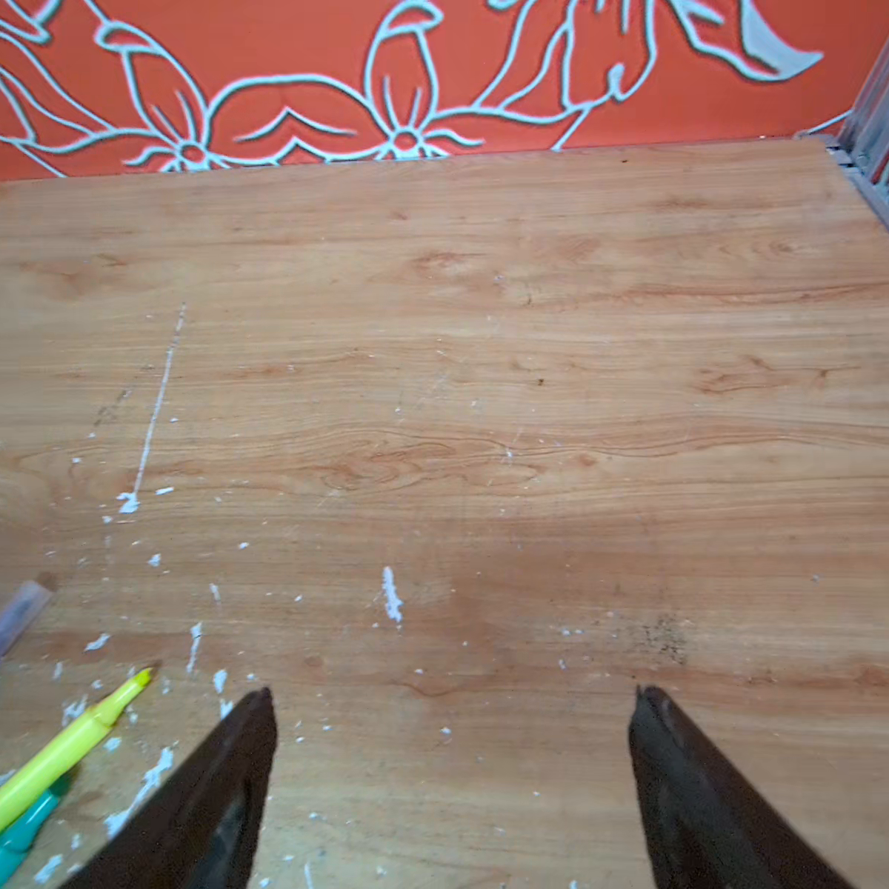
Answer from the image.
How far do I need to slide sideways to line up with the yellow pen at (43, 778)?
left by 0.18 metres
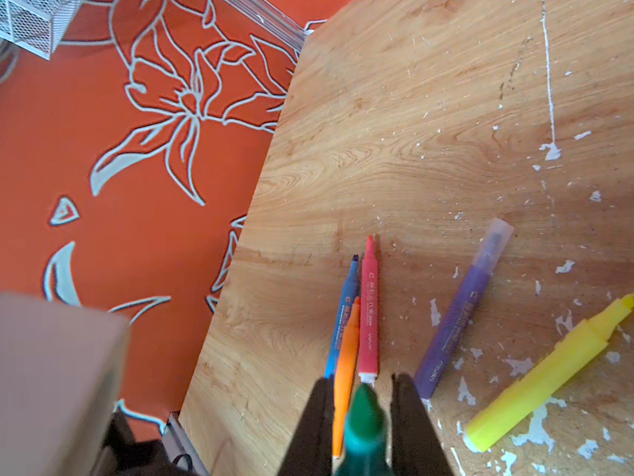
How far do I need to slide sideways to line up with the purple pen at (455, 326)?
right by 0.07 metres
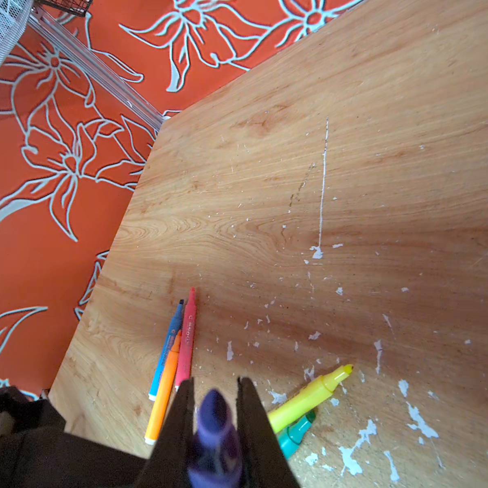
How far do I need to slide sideways to line up with the yellow pen at (312, 395)?
right by 0.08 metres
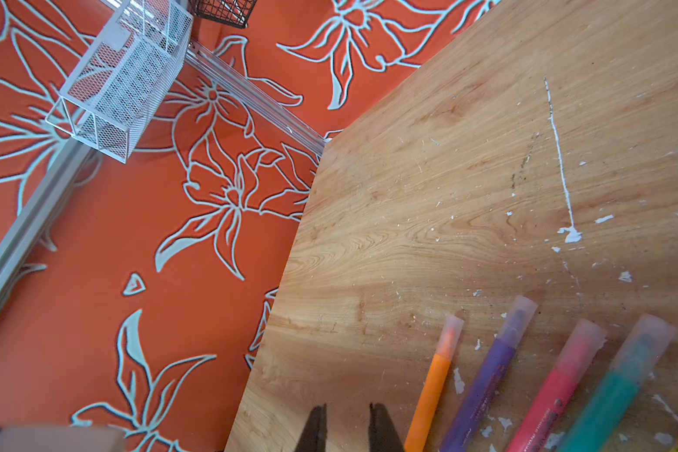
How far do I need to slide sideways to line up with the orange pen at (431, 407)?
right by 0.07 metres
